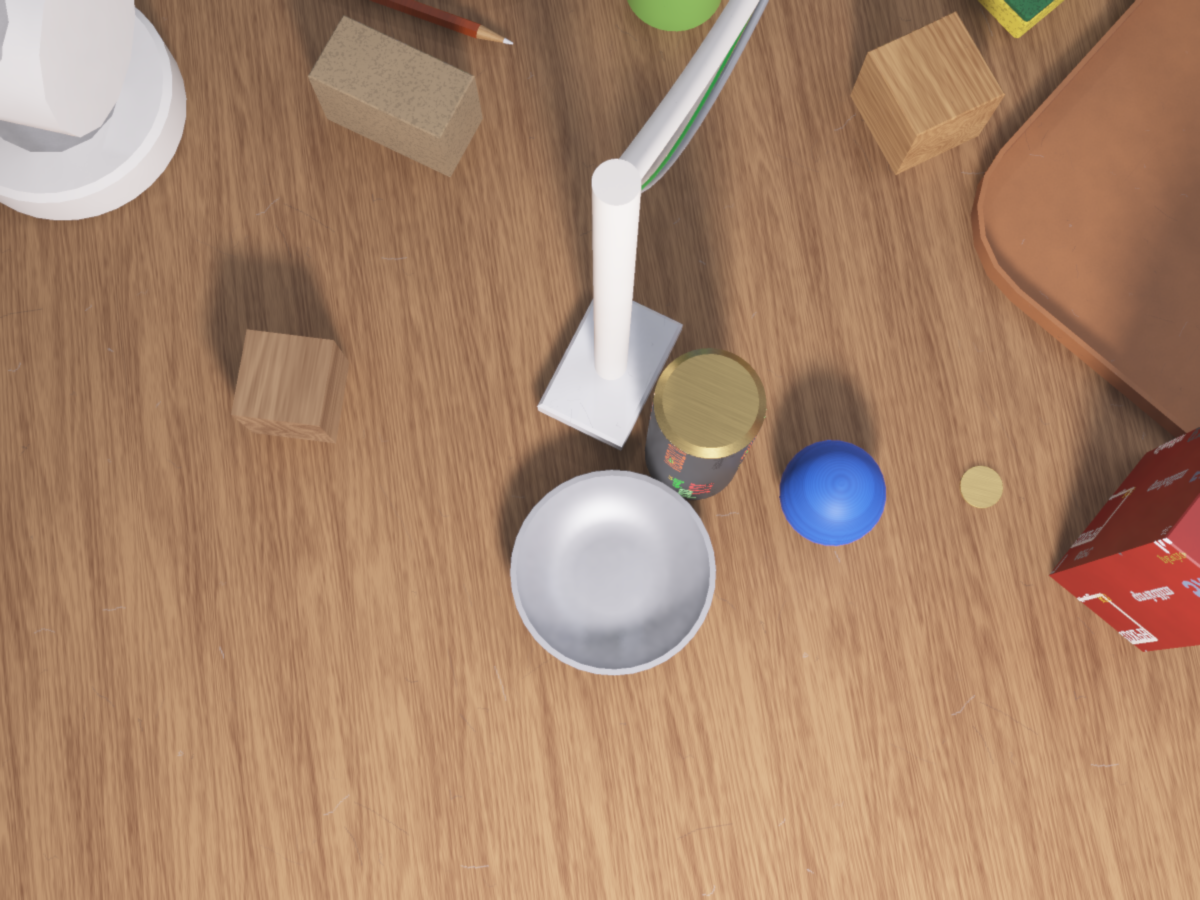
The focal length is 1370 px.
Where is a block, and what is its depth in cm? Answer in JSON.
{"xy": [290, 386], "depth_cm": 72.9}
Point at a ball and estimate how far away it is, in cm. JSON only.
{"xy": [832, 492], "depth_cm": 70.9}
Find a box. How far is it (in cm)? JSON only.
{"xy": [397, 95], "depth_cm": 75.1}
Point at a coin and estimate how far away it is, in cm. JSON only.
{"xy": [981, 487], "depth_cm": 76.4}
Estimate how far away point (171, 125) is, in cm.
78.4
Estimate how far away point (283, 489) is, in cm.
76.6
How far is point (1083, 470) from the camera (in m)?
0.77
